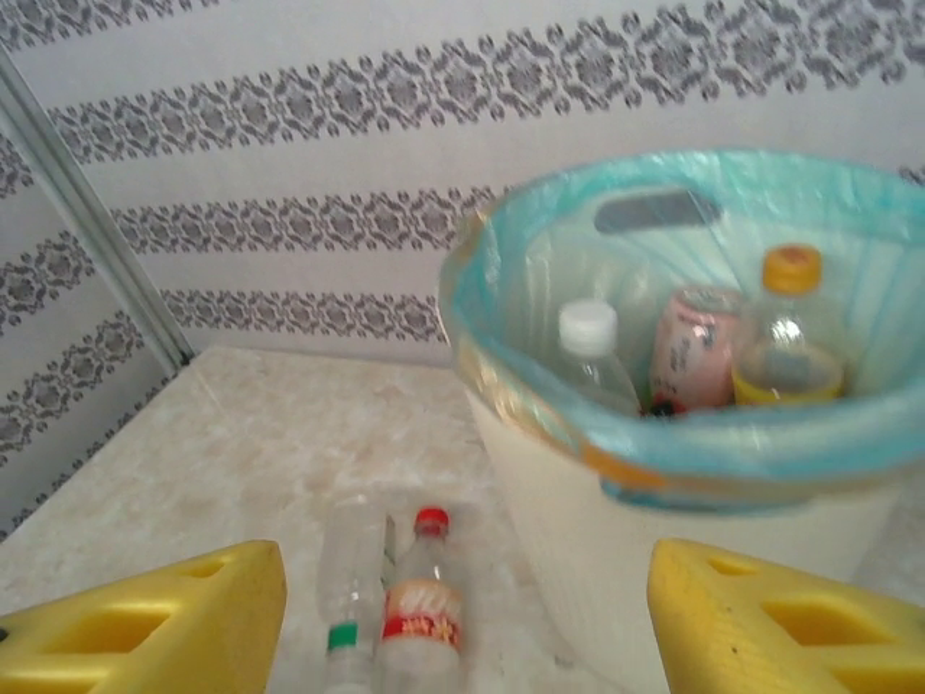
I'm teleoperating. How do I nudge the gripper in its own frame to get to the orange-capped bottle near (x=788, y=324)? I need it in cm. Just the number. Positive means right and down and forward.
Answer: (20.7, 6.7, 26.0)
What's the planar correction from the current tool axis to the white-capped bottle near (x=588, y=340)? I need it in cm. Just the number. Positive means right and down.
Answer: (6.8, 5.5)
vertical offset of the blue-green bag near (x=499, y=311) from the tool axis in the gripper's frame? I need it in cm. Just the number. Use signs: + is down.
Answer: 6.2
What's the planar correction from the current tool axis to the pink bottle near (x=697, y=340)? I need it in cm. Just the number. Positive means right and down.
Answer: (16.2, 9.0)
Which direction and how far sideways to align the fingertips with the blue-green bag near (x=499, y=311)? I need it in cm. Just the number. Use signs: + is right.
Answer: 2.4
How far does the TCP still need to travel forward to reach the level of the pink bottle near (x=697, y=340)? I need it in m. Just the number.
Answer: 0.287
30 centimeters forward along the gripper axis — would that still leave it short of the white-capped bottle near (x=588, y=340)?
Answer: no
